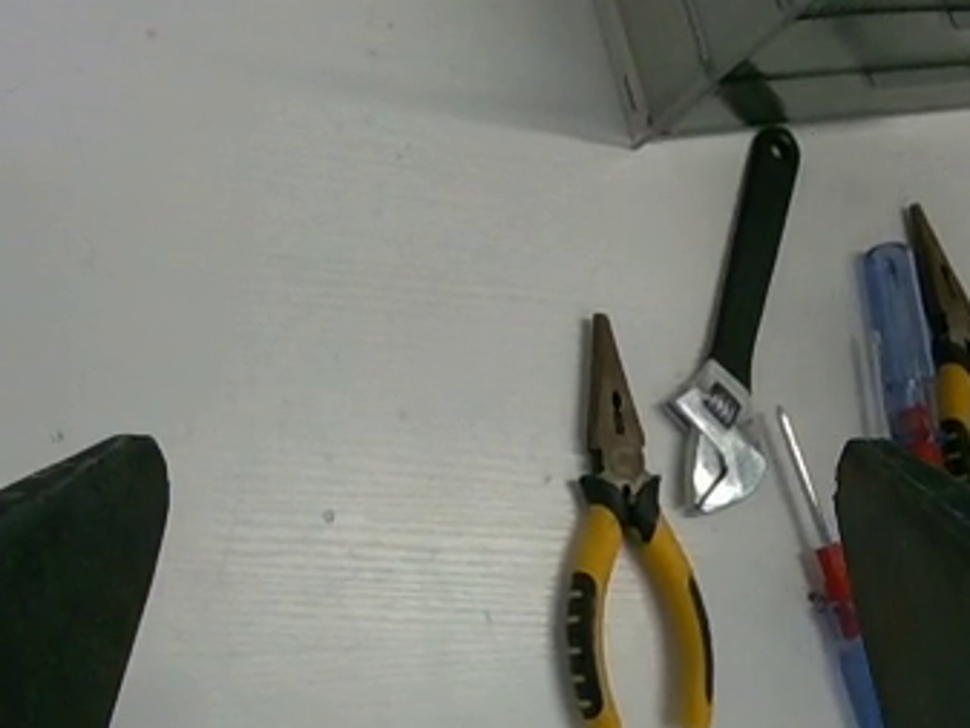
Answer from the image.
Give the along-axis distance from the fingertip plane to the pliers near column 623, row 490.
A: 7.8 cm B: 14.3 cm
B
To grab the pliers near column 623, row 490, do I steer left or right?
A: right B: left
A
